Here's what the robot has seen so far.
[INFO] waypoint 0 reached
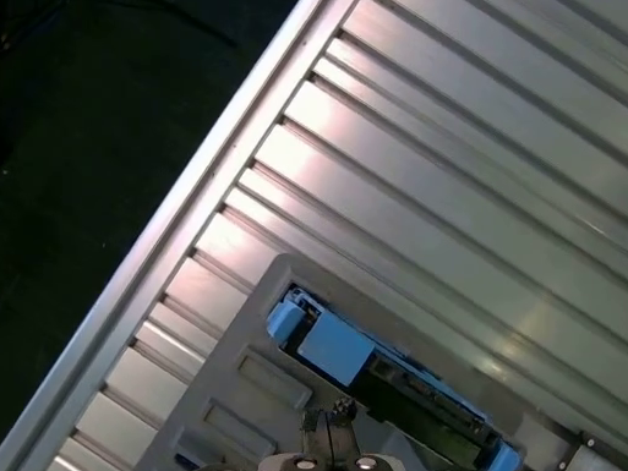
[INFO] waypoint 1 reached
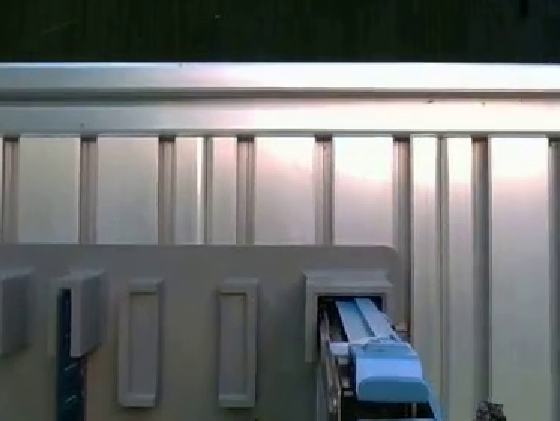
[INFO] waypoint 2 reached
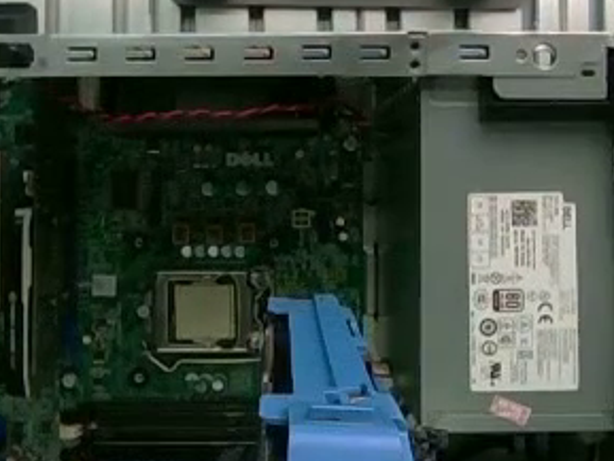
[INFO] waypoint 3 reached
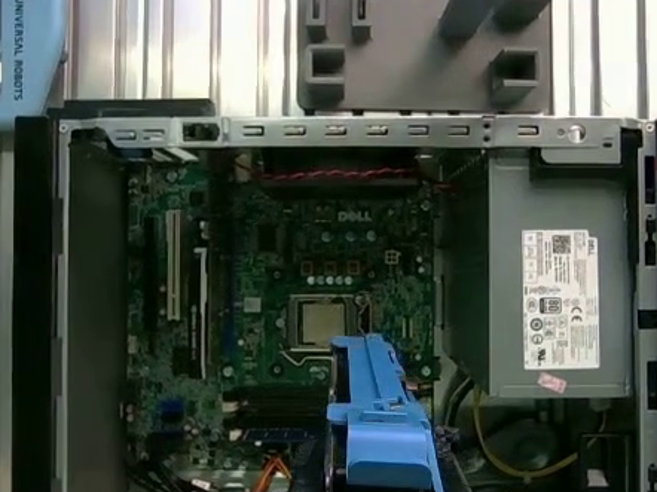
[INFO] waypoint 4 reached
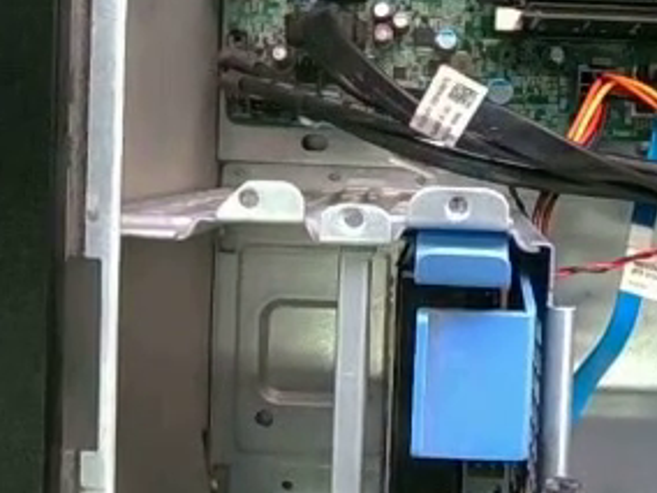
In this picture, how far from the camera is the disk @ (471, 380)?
About 15.9 centimetres.
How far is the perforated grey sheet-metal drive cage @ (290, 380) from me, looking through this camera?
The perforated grey sheet-metal drive cage @ (290, 380) sits about 32.3 centimetres away.
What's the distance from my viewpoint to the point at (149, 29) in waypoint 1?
It's 112.4 centimetres away.
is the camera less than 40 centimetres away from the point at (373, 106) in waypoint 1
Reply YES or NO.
YES.
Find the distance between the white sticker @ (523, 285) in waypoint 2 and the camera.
Around 33.6 centimetres.
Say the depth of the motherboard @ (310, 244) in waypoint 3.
I'd estimate 46.9 centimetres.
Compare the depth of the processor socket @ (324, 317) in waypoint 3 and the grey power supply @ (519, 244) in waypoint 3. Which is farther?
The processor socket is farther.
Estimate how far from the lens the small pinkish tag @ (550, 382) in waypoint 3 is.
The depth is 32.6 centimetres.
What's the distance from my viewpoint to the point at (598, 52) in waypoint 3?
Roughly 48.3 centimetres from the viewpoint.
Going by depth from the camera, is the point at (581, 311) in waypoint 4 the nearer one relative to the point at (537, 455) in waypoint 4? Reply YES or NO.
NO.
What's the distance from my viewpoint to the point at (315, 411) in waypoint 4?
32.3 centimetres.
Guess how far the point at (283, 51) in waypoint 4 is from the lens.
The point at (283, 51) in waypoint 4 sits about 28.5 centimetres away.
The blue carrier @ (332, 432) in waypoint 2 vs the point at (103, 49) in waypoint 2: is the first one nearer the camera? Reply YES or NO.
YES.
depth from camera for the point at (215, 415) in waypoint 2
Roughly 47.3 centimetres.
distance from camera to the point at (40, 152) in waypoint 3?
I'd estimate 31.6 centimetres.
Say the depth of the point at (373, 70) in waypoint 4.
The camera is 23.1 centimetres from the point at (373, 70) in waypoint 4.
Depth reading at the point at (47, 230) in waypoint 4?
14.8 centimetres, roughly.
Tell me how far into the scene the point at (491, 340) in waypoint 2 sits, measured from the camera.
Approximately 33.7 centimetres.
